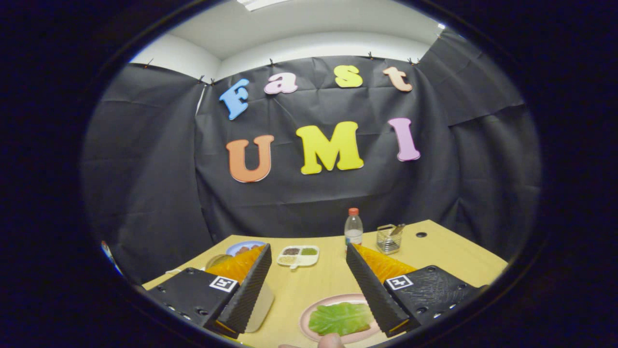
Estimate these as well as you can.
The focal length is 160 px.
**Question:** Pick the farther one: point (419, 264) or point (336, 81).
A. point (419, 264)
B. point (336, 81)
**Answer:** B.

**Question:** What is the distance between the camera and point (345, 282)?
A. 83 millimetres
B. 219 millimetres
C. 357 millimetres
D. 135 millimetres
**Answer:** C.

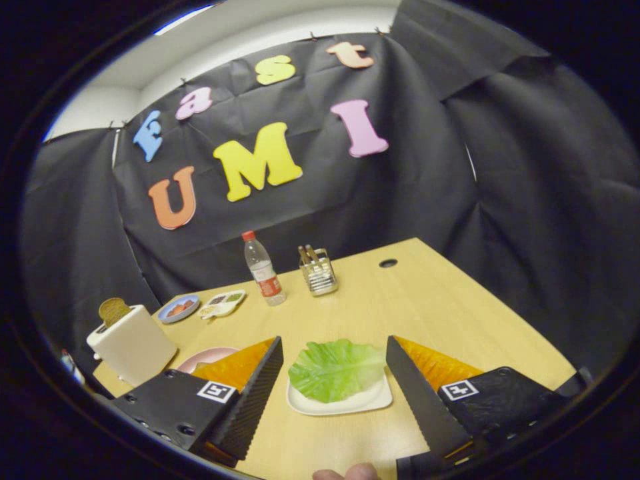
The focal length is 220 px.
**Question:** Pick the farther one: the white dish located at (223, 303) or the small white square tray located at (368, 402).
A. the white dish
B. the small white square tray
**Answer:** A.

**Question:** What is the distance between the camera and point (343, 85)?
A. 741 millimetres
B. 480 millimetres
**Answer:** A.

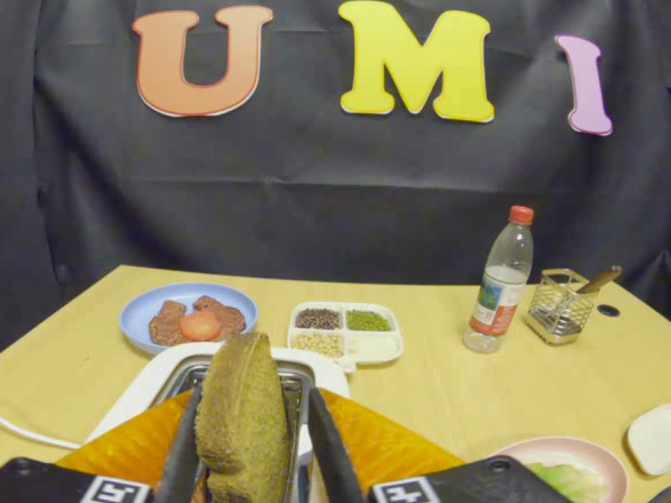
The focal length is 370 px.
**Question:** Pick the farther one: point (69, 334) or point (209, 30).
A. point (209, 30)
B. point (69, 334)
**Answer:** A.

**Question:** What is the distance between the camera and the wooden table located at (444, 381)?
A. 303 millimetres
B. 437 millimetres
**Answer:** B.

